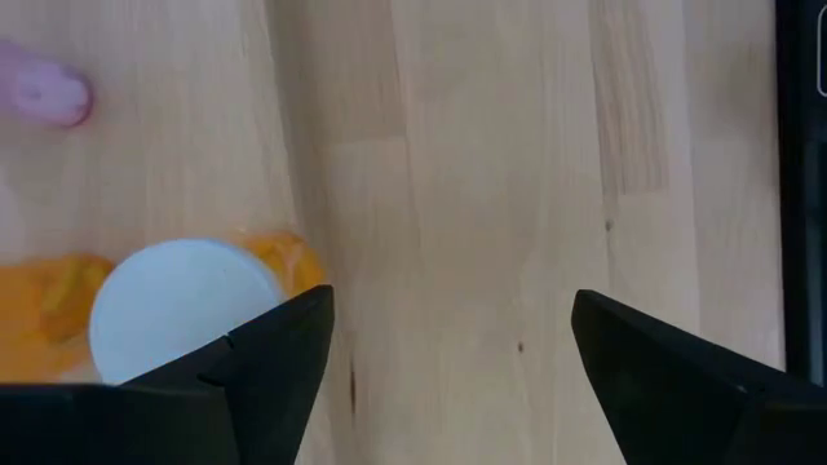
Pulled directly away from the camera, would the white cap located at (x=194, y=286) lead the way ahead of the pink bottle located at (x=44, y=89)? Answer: no
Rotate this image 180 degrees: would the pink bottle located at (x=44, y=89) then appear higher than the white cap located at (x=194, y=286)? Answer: no
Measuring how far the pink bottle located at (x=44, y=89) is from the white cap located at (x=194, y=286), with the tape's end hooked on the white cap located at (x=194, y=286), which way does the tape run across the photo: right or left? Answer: left
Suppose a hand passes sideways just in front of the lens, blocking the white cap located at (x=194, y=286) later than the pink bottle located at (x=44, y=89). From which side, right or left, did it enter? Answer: left
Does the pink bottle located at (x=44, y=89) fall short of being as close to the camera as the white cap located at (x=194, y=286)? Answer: yes
